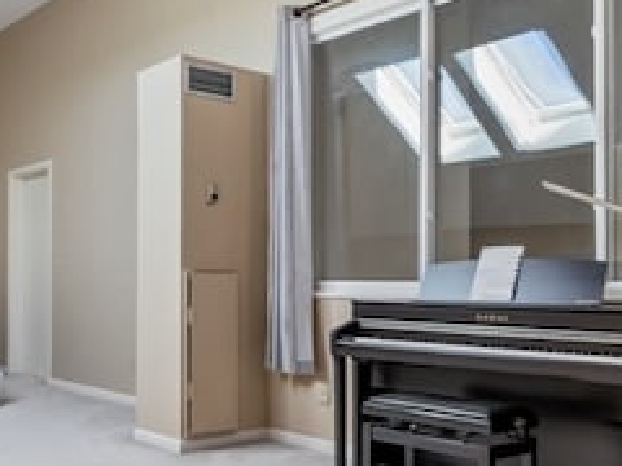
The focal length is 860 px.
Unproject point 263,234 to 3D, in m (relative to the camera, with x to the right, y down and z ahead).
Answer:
(-0.28, 0.01, 4.90)

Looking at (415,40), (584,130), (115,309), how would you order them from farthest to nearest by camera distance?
(115,309), (415,40), (584,130)

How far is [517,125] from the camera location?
4169 millimetres

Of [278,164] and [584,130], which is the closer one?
[584,130]

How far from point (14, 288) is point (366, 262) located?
13.1ft

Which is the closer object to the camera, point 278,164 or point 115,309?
point 278,164

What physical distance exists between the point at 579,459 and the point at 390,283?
136 centimetres

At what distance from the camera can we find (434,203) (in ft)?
14.2

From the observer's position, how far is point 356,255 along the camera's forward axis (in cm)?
470

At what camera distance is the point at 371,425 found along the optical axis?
10.9 ft

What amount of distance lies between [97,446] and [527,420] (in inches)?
88.4

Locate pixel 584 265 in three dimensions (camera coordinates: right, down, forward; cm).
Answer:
(92, 13, 333)

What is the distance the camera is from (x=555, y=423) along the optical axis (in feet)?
11.3

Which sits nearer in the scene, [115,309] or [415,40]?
[415,40]

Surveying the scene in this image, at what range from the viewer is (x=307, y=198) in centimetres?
462

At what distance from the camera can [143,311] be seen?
469cm

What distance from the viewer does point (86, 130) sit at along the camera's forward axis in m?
6.63

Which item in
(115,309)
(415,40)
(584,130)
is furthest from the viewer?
(115,309)

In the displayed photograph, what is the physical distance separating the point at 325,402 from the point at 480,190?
4.25 feet

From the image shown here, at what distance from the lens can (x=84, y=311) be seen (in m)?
6.56

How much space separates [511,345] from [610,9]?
1407 millimetres

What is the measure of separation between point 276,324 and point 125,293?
194cm

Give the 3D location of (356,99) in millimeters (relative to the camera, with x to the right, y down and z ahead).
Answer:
(204, -684, 4790)
